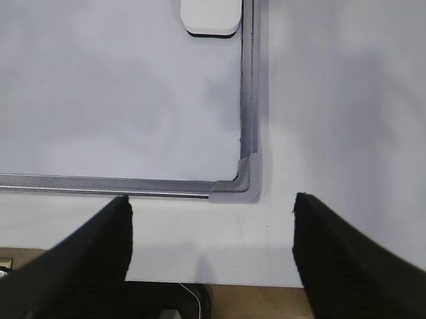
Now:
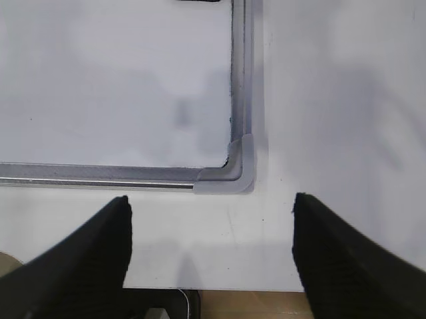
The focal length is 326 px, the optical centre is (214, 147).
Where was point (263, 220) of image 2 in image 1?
[268, 226]
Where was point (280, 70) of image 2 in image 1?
[283, 97]
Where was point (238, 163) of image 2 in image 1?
[246, 177]
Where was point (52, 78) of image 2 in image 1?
[90, 105]
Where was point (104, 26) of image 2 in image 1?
[133, 60]
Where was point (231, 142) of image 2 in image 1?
[240, 159]
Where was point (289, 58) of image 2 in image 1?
[291, 87]
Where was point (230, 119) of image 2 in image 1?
[240, 139]
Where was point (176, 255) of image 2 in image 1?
[193, 255]
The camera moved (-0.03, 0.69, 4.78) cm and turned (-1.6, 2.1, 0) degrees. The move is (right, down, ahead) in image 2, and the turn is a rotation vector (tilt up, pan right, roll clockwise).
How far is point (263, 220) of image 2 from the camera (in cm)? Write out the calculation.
Match in image 1: (268, 226)
Lens distortion: small
Corrected for the turn = (268, 226) rotated by (1.6, -2.1, 0) degrees = (255, 216)
Disparity in x = 255 - 263 = -8 px, too small to triangulate
Depth by eye: about 25.8 cm
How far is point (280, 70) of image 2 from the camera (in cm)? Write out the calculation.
Match in image 1: (283, 97)
Lens distortion: small
Corrected for the turn = (283, 97) rotated by (1.6, -2.1, 0) degrees = (271, 88)
Disparity in y = 88 - 70 = 18 px
Pixels from centre = 88 - 147 = -59 px
Depth = (focal length * move down - pixels from centre * move ahead) / disparity = (326 * 0.69 - (-59) * 4.78) / 18 = (224.94 - (-282.02)) / 18 = 506.96 / 18 = 28.2 cm
